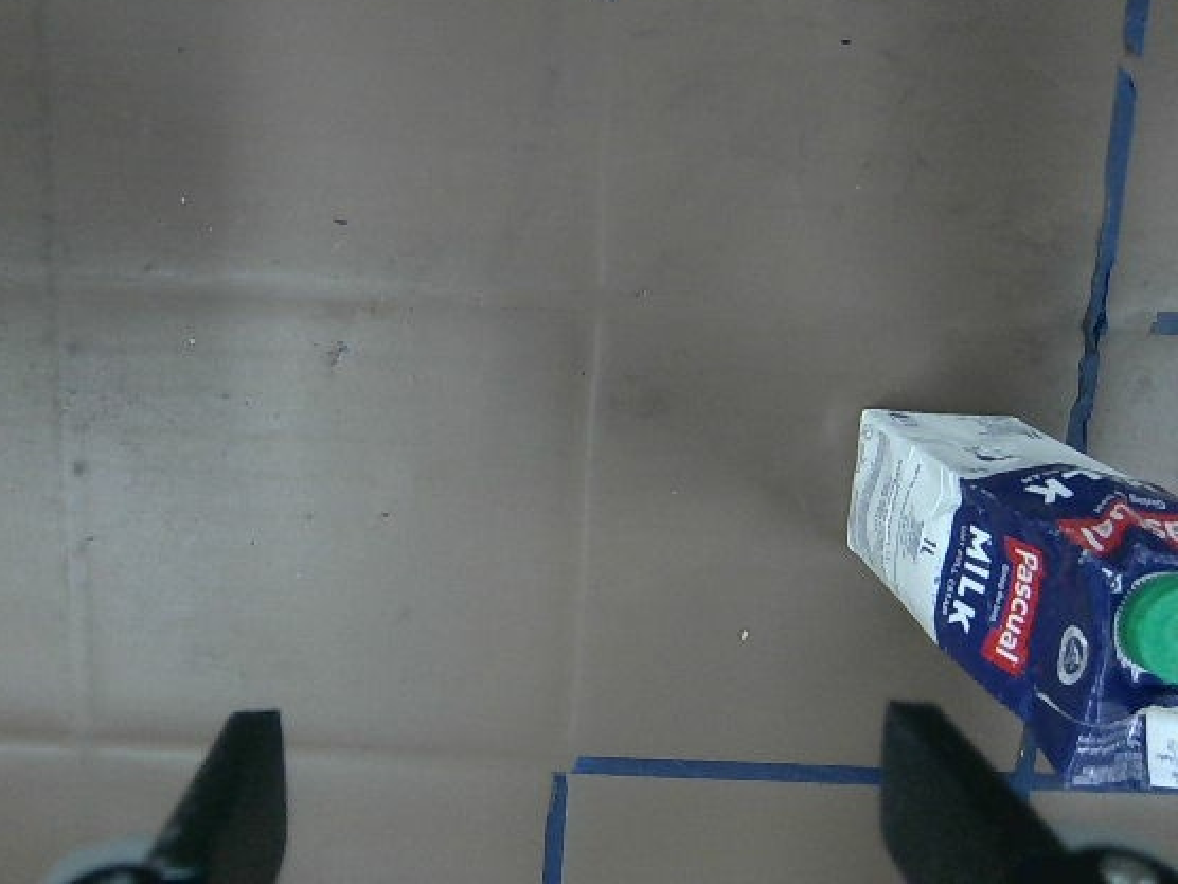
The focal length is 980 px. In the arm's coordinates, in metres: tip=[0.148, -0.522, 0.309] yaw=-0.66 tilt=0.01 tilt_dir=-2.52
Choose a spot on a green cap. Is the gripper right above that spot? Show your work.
Green cap: pixel (1147, 620)
Where the gripper would land: (537, 423)
Gap right in the picture ≈ 0.171 m
Gap up in the picture ≈ -0.032 m
Picture right, in the arm's axes = (cos(yaw), sin(yaw)) = (cos(-0.66), sin(-0.66)) = (0.790, -0.613)
Picture up, in the arm's axes = (-sin(yaw), cos(yaw)) = (0.613, 0.790)
Move = gap right × picture right + gap up × picture up = 0.171 × (0.790, -0.613) + (-0.032) × (0.613, 0.790) = (0.115, -0.130) m
Goal = tip + move = (0.148, -0.522) + (0.115, -0.130) = (0.263, -0.652) m
Distance to move = √(0.115² + (-0.130)²) = 0.174 m
Lined up (within 0.02 m)? 0.174 ≥ 0.02, so no
